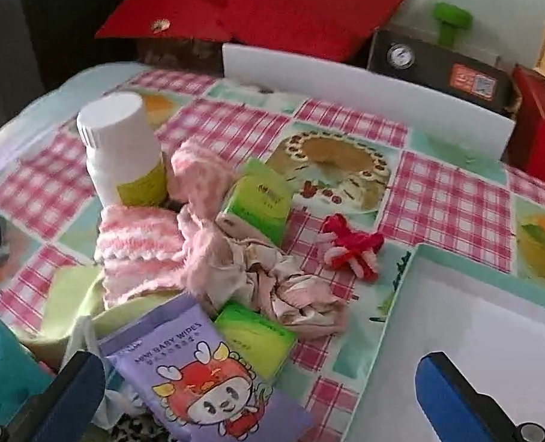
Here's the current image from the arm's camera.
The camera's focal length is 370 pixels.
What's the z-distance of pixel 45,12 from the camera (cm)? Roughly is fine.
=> Roughly 51 cm.
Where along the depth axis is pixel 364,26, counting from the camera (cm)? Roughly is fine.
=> The camera is 42 cm from pixel 364,26.
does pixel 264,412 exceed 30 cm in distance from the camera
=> nope
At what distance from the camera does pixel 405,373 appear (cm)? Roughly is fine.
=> Roughly 20 cm.
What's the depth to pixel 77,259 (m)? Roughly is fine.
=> The camera is 0.27 m from pixel 77,259.
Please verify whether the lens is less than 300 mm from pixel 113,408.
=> yep
